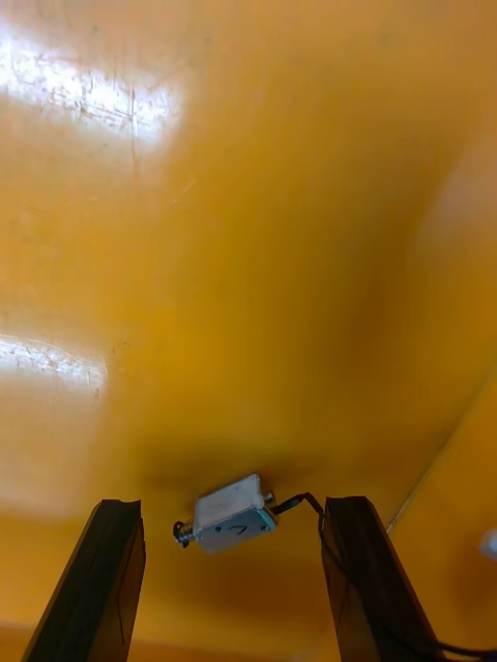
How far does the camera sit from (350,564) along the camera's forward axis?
0.08m

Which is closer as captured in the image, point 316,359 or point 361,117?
point 361,117

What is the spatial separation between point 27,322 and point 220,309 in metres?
0.04

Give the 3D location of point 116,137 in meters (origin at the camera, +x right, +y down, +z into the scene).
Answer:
(-0.023, -0.035, 0.077)

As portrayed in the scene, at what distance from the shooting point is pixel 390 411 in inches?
4.21

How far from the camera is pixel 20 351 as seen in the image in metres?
0.09

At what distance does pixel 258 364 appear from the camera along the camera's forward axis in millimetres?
99

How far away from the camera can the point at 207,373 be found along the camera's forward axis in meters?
0.10

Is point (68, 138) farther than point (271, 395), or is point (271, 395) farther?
point (271, 395)

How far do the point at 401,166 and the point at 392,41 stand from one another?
2.2 cm

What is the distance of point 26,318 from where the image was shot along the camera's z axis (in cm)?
9.1

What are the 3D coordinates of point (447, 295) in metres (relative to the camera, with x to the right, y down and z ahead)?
(0.049, -0.006, 0.095)

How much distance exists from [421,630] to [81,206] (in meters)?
0.10

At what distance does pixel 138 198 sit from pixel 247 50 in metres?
0.03

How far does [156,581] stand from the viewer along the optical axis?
0.426 ft

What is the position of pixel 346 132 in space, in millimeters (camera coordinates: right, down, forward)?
(21, -37, 80)

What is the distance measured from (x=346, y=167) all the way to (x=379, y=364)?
0.158 ft

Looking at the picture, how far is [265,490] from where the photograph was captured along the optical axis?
115mm

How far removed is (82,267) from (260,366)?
4.7 centimetres

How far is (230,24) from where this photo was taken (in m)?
0.07

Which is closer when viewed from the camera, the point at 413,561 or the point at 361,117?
the point at 361,117
